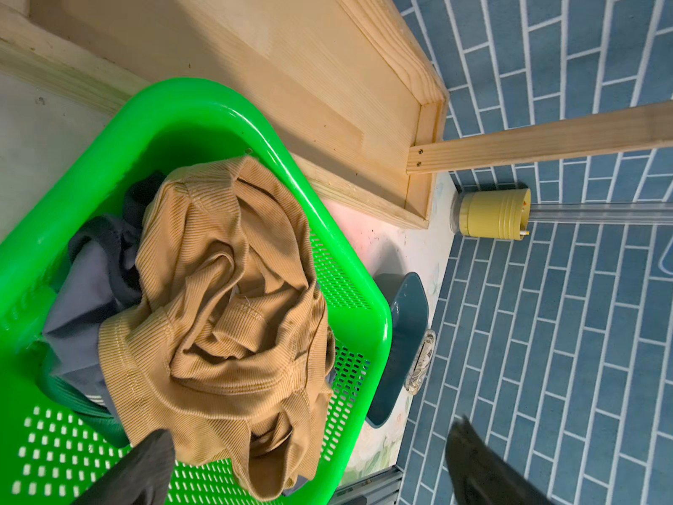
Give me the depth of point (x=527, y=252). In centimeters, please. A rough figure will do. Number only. 81
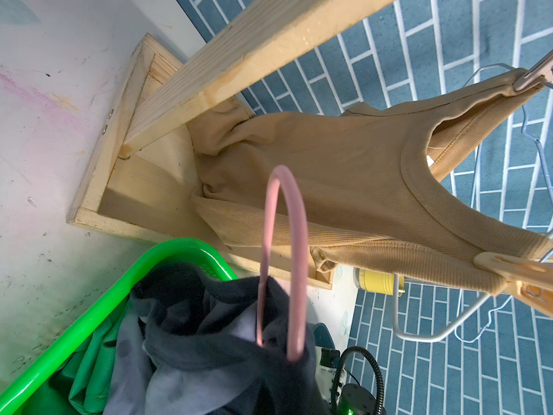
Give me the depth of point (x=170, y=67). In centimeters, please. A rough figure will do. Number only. 34
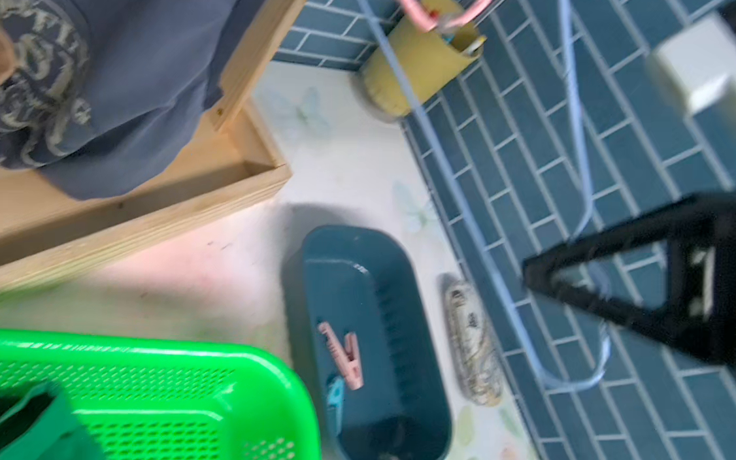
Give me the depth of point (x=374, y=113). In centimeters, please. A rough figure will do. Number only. 75
